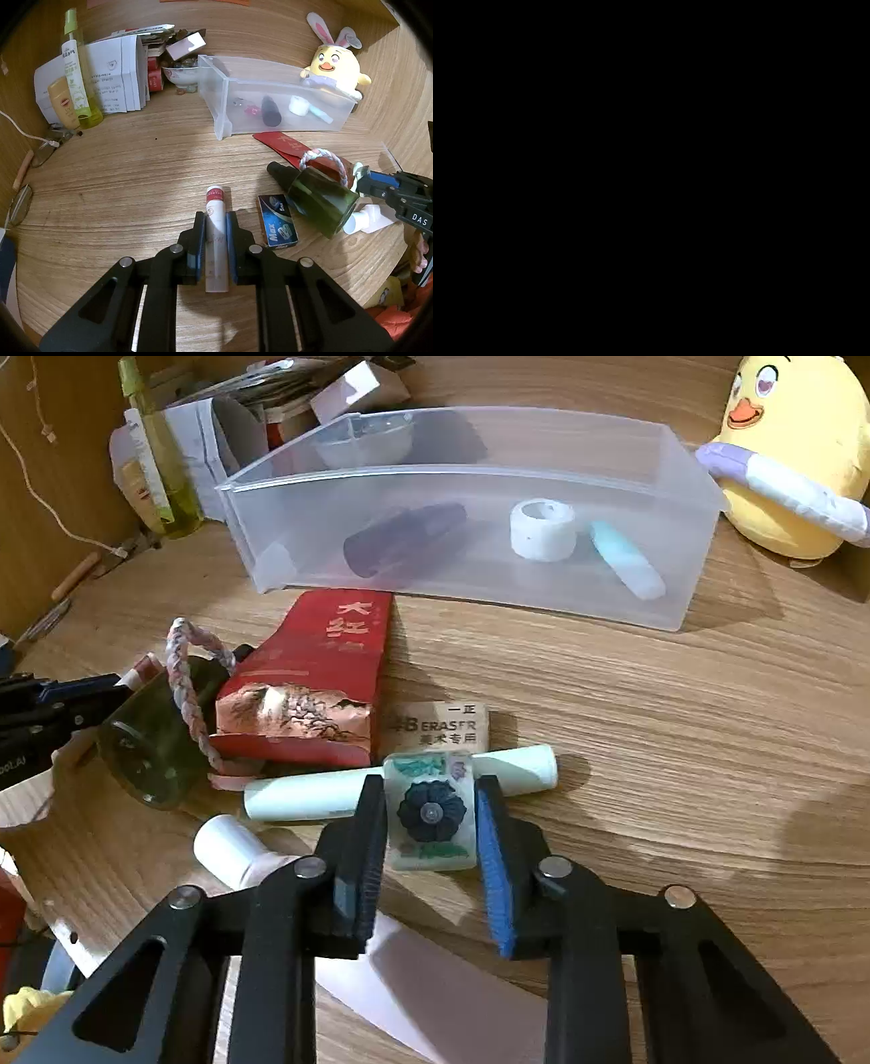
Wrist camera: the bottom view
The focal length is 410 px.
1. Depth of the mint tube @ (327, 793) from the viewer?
5.0in
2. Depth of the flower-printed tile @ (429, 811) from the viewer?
4.6in
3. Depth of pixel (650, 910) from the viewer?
2.6in
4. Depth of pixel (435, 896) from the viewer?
4.7in
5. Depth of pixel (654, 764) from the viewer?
5.4in
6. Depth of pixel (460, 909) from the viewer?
4.6in
